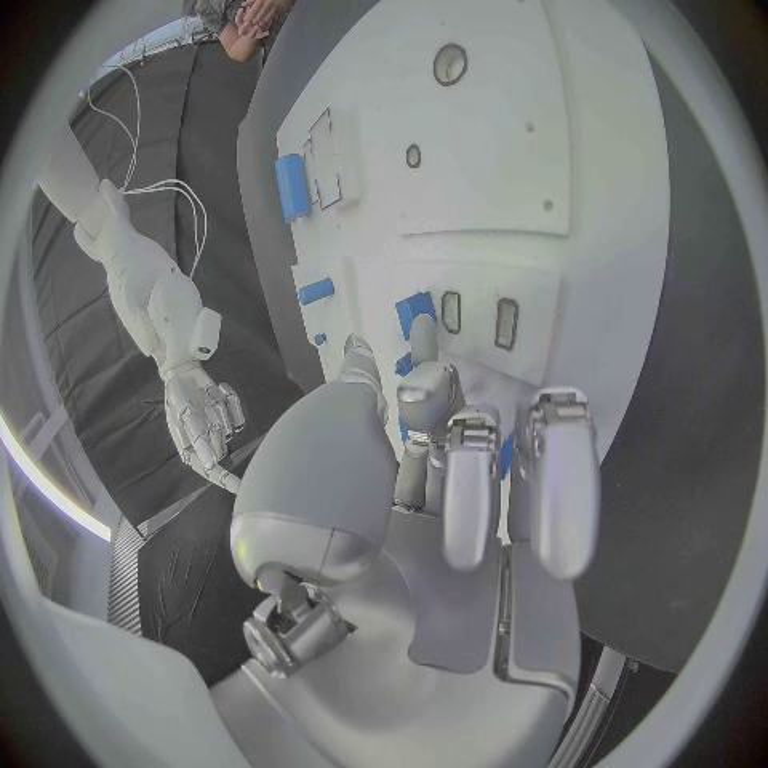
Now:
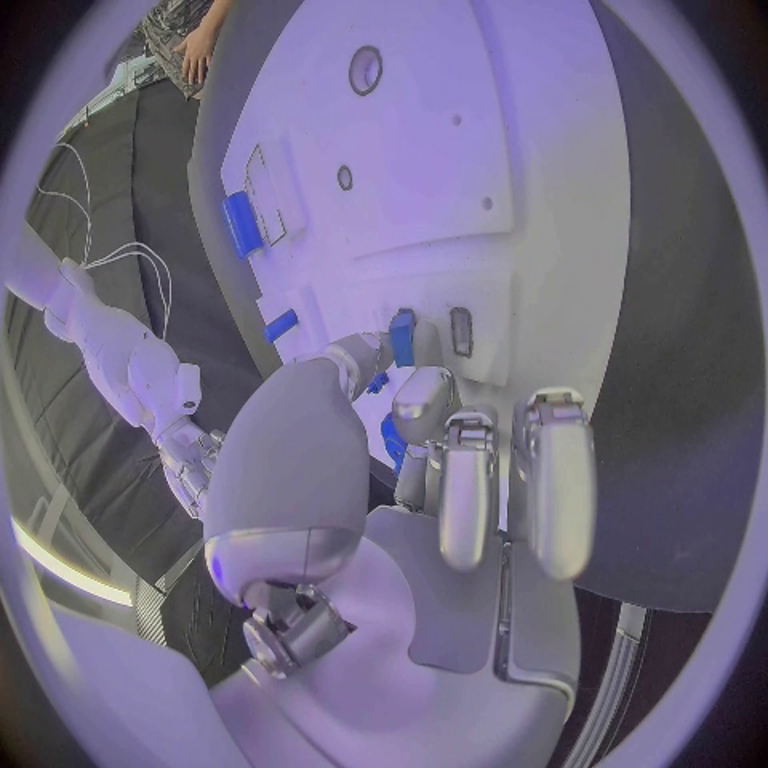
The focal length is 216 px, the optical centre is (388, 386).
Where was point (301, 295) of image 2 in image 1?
[342, 265]
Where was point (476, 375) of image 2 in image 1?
[512, 370]
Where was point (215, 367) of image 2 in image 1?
[233, 329]
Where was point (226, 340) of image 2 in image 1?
[249, 306]
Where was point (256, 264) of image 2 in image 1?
[298, 230]
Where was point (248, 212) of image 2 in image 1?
[301, 175]
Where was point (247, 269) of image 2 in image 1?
[287, 234]
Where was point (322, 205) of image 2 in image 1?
[382, 179]
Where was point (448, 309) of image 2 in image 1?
[497, 299]
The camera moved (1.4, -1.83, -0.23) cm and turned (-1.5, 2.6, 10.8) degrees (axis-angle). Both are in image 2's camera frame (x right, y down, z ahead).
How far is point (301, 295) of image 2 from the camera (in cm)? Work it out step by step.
In image 1: (342, 265)
Lens distortion: too large to triangulate
Depth ~ 19.5 cm
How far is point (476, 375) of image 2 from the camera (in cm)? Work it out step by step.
In image 1: (512, 370)
Lens distortion: too large to triangulate
Depth ~ 12.1 cm
